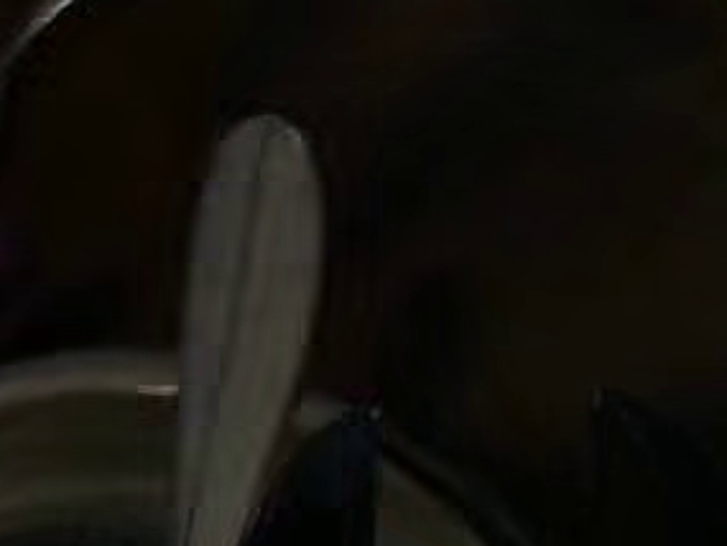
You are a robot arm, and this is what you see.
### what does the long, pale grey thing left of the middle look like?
a utensil handle

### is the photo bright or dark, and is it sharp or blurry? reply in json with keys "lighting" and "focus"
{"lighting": "dark", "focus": "blurry"}

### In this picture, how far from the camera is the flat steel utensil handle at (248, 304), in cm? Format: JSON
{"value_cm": 12.7}

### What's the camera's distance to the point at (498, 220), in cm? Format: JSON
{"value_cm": 20.8}

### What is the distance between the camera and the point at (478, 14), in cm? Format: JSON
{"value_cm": 22.3}

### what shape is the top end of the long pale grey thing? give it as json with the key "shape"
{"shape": "rounded"}

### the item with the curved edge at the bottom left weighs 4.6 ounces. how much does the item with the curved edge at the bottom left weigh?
it weighs 4.6 ounces.

